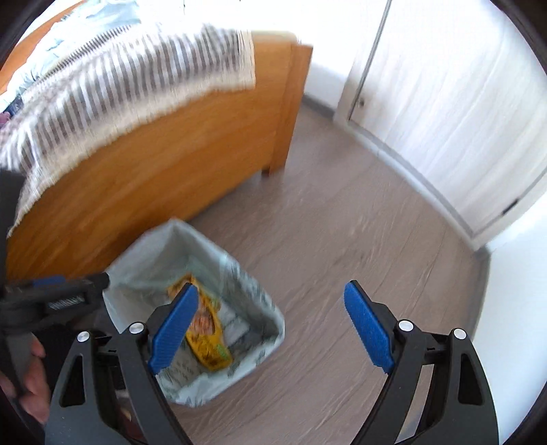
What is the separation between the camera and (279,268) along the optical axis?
0.519 meters

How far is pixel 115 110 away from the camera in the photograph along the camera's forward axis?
17.8 centimetres

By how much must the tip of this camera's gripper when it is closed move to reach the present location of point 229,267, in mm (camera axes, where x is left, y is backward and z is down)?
(66, -183, 24)

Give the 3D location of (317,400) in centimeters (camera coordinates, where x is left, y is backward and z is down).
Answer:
(-10.5, -35.9, 40.2)

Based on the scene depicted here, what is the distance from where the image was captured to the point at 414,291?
520 mm

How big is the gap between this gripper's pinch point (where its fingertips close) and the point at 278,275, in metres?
0.391

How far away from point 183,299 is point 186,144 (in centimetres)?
30.7

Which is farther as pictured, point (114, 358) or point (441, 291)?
point (441, 291)

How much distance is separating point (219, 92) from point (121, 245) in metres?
0.348

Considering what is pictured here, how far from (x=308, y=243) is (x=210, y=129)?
0.376 metres

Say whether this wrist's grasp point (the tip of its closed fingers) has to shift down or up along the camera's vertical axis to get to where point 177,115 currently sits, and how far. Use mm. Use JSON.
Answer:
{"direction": "up", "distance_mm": 205}

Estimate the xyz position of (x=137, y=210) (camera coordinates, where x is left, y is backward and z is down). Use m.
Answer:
(0.251, -0.334, -0.030)

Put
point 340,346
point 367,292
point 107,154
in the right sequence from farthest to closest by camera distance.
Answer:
point 367,292 > point 340,346 > point 107,154

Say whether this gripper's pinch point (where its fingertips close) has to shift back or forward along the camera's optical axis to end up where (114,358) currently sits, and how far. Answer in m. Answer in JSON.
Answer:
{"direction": "back", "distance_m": 0.078}

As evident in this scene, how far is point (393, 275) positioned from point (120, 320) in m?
0.665

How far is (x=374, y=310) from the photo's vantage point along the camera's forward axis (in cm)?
8.4

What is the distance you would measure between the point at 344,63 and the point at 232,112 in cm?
66.6

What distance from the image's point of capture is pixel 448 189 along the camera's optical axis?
24.56 inches

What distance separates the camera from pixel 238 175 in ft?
1.720

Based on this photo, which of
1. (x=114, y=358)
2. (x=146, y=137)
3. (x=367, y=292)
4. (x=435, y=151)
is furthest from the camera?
(x=435, y=151)

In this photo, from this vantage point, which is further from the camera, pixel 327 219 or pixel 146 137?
pixel 327 219

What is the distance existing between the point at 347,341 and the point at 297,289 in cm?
18.8

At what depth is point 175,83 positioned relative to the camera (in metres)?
0.216

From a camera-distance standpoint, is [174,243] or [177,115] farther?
[174,243]

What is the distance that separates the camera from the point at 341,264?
0.542 metres

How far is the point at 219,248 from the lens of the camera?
0.526 metres

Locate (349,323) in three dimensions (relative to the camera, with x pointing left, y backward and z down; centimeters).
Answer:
(-19.5, -46.5, 24.3)
